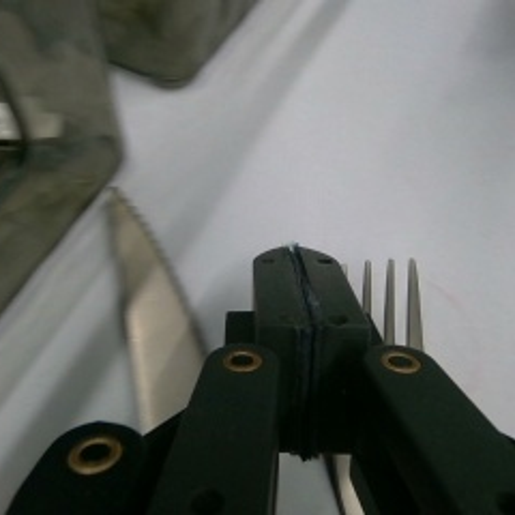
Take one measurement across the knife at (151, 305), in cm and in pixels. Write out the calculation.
Physical size ≈ 1.5 cm
Edges: (125, 310), (185, 301)
Size in the image = sqrt((185 - 125)^2 + (310 - 301)^2) = 61 px
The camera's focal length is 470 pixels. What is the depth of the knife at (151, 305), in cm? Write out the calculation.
Depth = focal length * physical size / size in the image = 470 * 1.5 / 61 = 11.6 cm
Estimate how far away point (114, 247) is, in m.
0.129
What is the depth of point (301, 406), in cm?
7.6
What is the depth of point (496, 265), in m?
0.133
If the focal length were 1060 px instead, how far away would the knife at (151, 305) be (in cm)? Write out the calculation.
Depth = focal length * physical size / size in the image = 1060 * 1.5 / 61 = 26.1 cm
